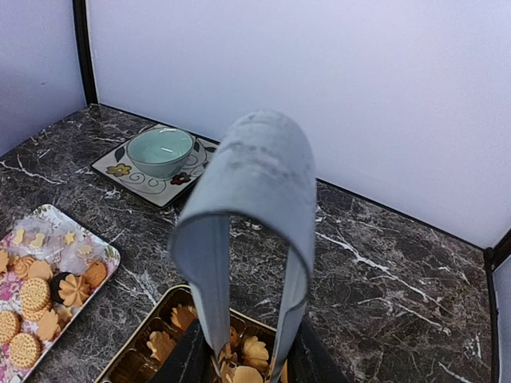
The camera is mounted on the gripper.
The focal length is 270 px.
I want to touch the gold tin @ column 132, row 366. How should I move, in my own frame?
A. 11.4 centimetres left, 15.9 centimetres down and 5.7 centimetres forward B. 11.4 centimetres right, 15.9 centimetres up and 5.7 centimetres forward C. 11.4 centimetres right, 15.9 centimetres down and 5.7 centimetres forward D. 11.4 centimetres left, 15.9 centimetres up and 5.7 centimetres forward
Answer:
A.
